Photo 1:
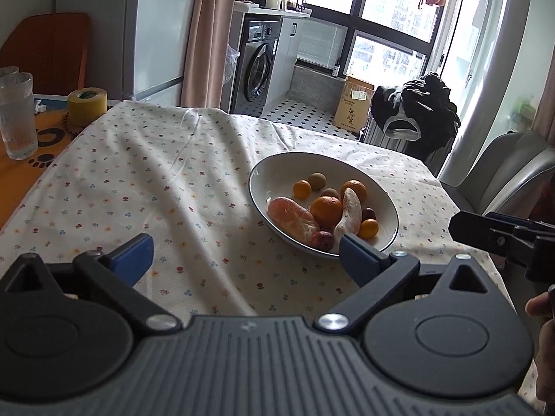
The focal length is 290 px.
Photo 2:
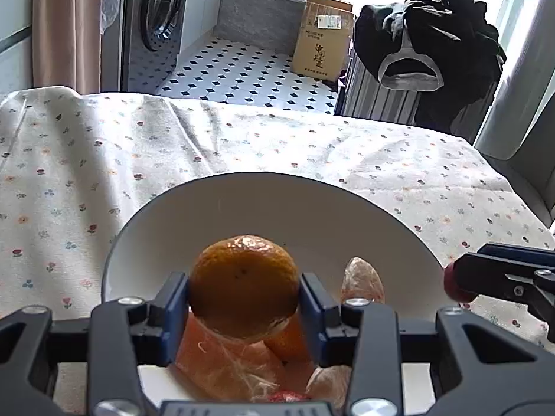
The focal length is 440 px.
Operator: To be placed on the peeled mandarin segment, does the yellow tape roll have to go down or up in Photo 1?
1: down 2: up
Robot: 1
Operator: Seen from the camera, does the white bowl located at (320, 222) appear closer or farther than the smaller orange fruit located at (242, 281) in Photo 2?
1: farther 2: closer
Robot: 1
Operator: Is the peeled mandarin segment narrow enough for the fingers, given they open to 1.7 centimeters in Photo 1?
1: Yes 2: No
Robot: 2
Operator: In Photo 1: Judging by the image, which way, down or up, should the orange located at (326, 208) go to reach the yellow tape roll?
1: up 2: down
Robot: 1
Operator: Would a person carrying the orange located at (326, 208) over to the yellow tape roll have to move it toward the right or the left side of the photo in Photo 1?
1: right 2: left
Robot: 2
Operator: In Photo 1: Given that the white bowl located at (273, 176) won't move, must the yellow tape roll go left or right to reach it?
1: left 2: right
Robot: 2
